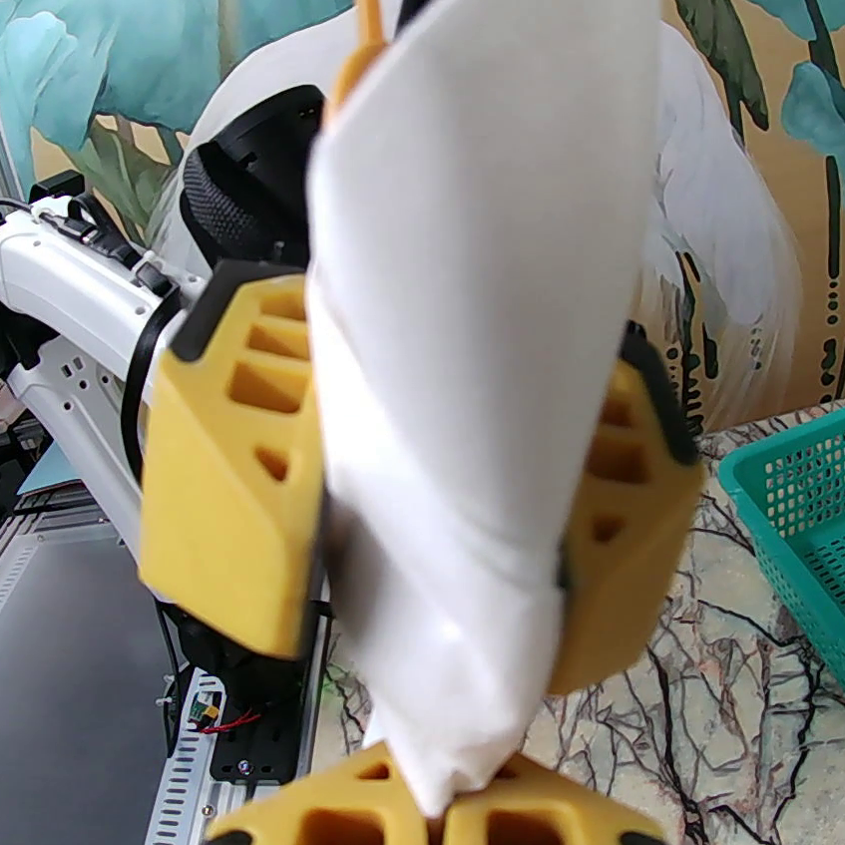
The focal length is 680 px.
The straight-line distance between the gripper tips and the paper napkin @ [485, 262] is 7 cm.
